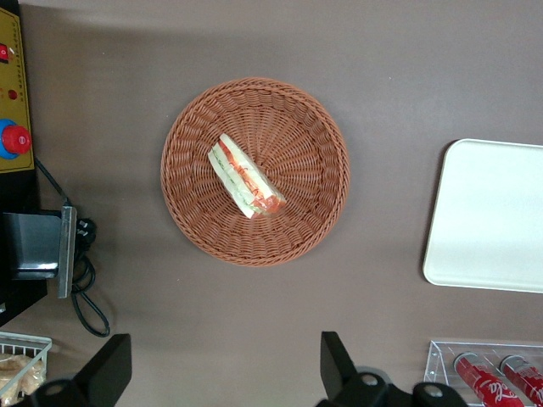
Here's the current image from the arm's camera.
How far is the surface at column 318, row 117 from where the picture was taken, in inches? Its depth is about 19.5 inches.
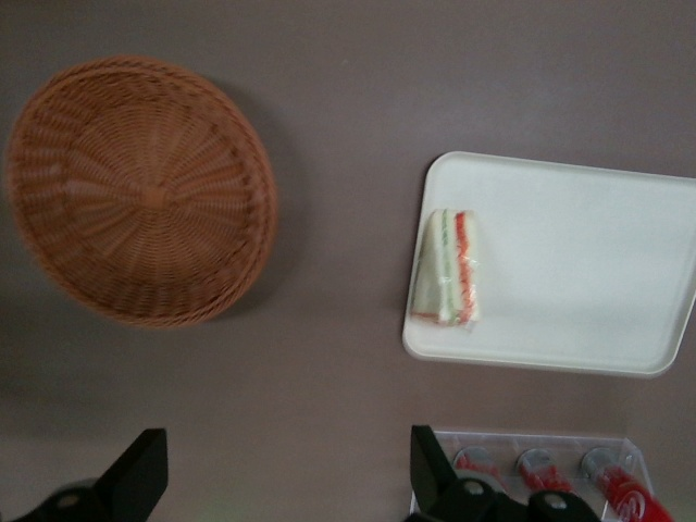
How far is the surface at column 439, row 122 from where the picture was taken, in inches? Its depth is about 19.6 inches.
